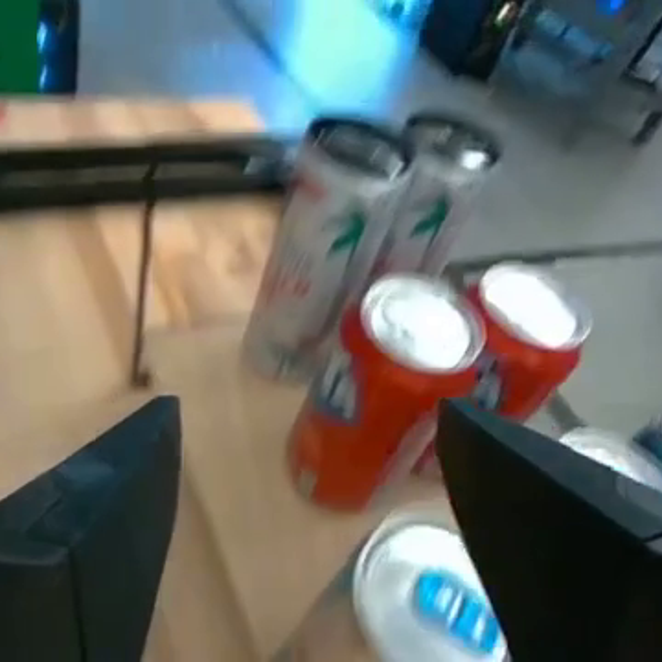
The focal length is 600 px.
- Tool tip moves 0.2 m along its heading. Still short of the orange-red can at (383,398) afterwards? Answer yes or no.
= no
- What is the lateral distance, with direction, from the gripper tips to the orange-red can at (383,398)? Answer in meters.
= 0.037 to the right
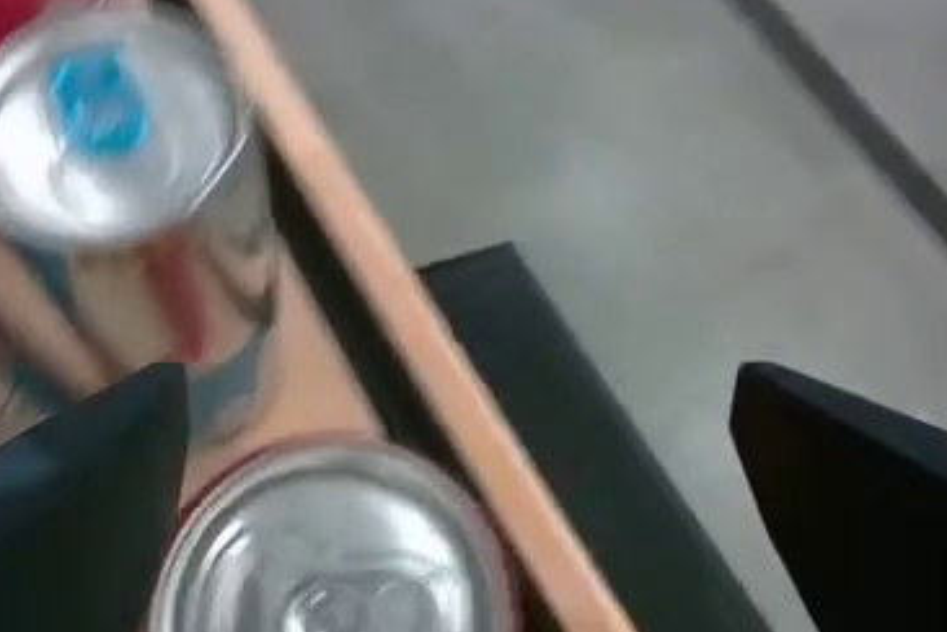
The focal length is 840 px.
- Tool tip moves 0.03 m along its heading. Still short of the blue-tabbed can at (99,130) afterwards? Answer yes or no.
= yes
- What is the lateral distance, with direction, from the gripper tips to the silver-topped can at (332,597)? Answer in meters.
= 0.021 to the left
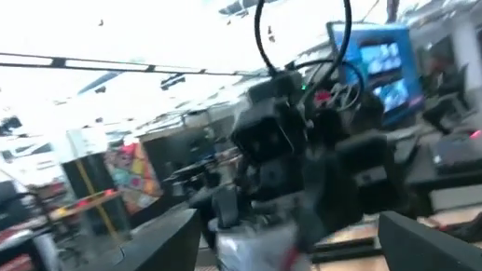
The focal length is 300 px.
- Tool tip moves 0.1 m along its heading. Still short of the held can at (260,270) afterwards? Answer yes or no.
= no
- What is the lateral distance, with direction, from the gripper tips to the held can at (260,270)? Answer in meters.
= 0.012 to the left
